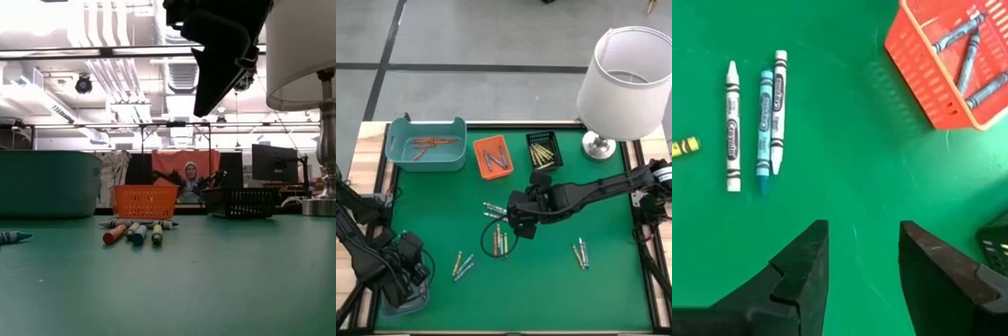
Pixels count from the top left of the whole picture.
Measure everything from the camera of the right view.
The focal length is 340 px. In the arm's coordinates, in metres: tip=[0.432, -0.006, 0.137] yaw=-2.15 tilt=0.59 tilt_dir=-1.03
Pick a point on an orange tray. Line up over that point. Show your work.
Orange tray: at (984, 55)
Going straight down, the gripper lands at: (800, 240)
Gap right in the image ~ 0.176 m
Gap up in the image ~ 0.176 m
Image right, in the arm's axes = (cos(yaw), sin(yaw)) = (cos(-2.15), sin(-2.15)) = (-0.547, -0.837)
Image up, in the arm's axes = (-sin(yaw), cos(yaw)) = (0.837, -0.547)
Move = gap right * image right + gap up * image up = 0.176 * (-0.547, -0.837) + 0.176 * (0.837, -0.547) = (0.051, -0.244) m
New position = tip + move = (0.432, -0.006) + (0.051, -0.244) = (0.483, -0.250) m
Length of the move = sqrt(0.051**2 + (-0.244)**2) = 0.249 m
Lined up already (within 0.02 m)? 0.249 >= 0.02, so no
